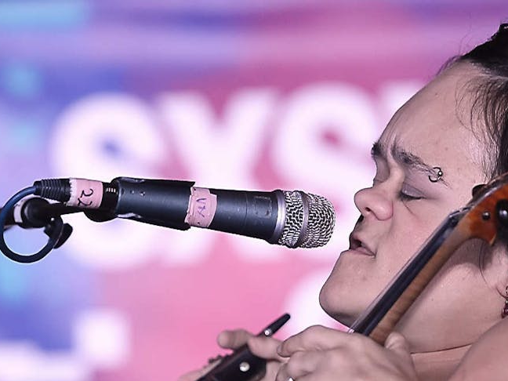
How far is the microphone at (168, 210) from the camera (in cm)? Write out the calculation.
Edge pixels: (35, 195), (336, 222)
True span across the line of sight ≈ 25.1 cm
Span in the image = sqrt((336 - 35)^2 + (222 - 195)^2) = 302 px
Focal length ≈ 4110 px
Depth = focal length * true span / span in the image = 4110 * 25.1 / 302 = 341.6 cm
